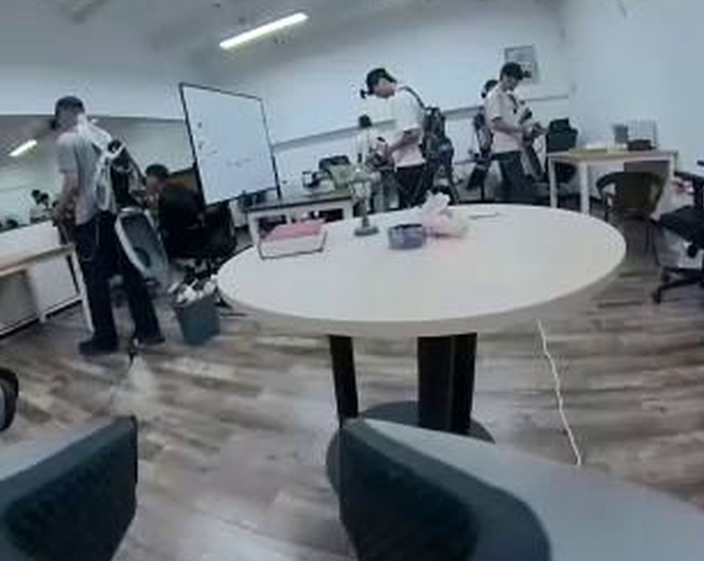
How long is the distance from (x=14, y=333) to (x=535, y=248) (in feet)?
12.381

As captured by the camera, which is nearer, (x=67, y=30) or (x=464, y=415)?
(x=464, y=415)

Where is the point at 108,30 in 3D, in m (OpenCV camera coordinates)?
(-2.982, -3.410, 3.151)

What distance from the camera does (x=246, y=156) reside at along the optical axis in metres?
2.764

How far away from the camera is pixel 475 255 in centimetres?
74.5

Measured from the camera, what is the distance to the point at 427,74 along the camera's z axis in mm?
4855

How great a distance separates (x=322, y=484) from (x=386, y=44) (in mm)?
5615

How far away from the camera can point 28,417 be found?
122.6 centimetres

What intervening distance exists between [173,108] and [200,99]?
121.66 inches

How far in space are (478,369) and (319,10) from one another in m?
5.319

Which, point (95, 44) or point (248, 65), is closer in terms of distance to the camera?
point (95, 44)

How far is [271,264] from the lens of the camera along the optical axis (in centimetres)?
87.1

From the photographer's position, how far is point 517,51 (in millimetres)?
4602

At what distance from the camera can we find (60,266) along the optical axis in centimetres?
271.3

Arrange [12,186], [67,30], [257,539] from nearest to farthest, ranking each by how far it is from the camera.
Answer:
[257,539] → [67,30] → [12,186]

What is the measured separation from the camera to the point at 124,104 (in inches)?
140.71

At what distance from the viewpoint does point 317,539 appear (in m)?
0.909

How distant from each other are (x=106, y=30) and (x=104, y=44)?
0.742 feet

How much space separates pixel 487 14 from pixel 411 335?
5.933 m

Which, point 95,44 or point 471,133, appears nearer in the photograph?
point 95,44

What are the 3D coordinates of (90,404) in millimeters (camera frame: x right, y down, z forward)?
(-1295, 692, 1410)

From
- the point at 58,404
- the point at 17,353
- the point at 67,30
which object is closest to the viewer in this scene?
the point at 58,404

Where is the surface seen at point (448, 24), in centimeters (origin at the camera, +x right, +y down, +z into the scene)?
(166.6, -367.1, 458.8)
